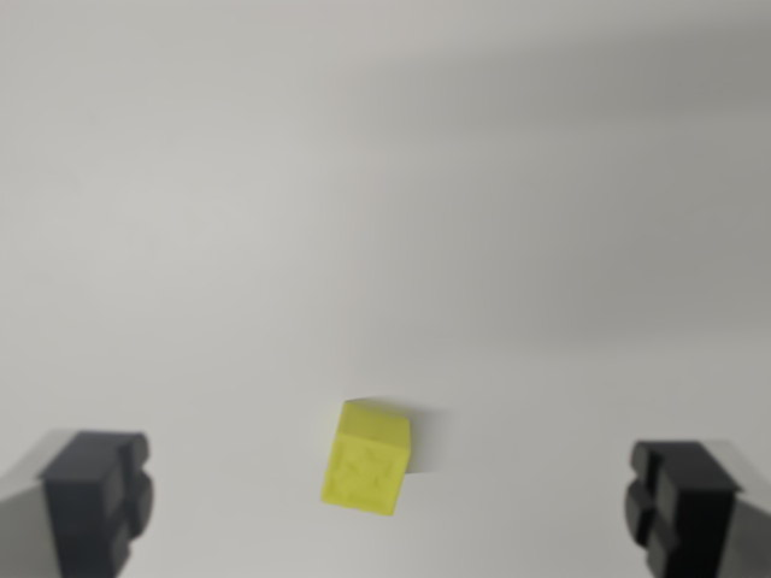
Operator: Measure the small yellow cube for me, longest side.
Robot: 8.1 cm
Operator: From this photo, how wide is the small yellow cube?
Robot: 5.7 cm
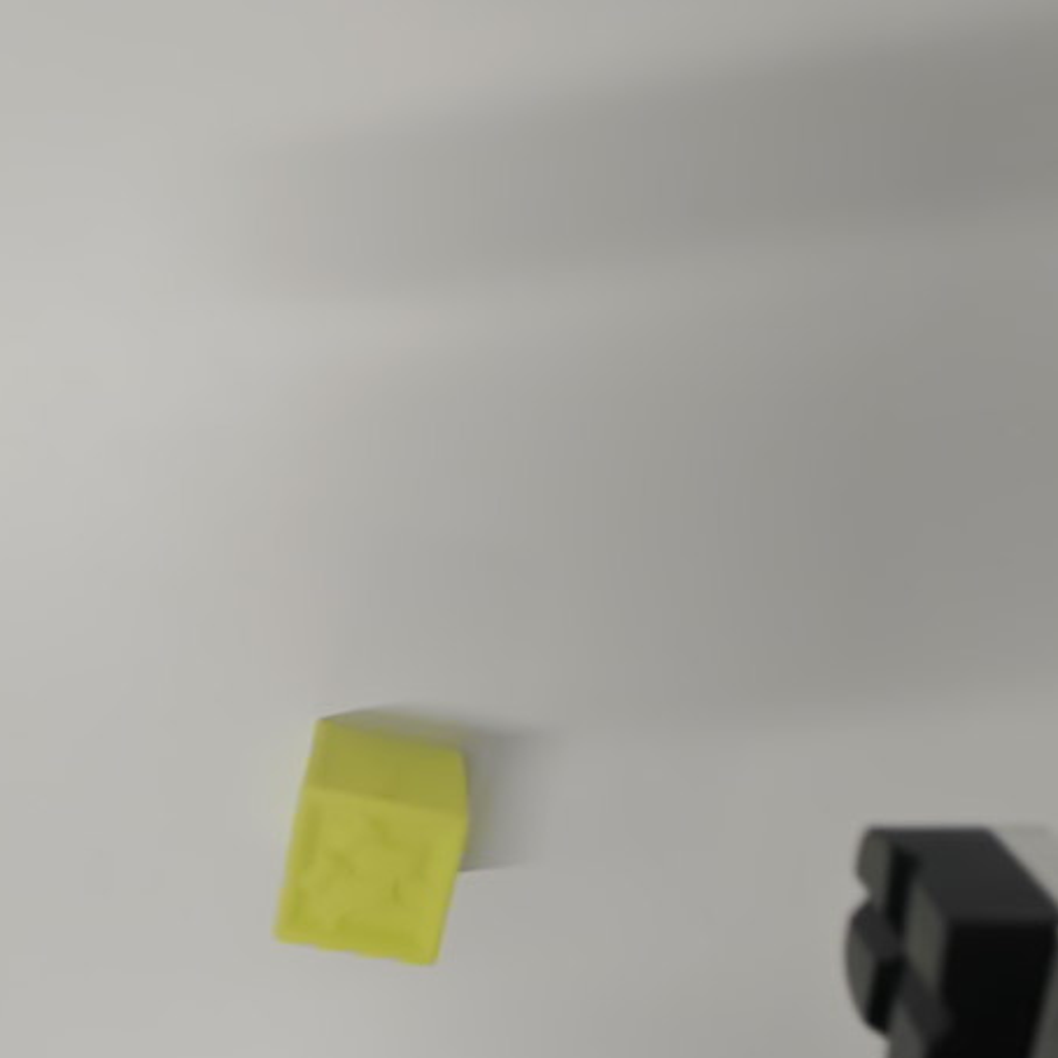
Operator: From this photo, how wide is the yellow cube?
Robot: 5.6 cm
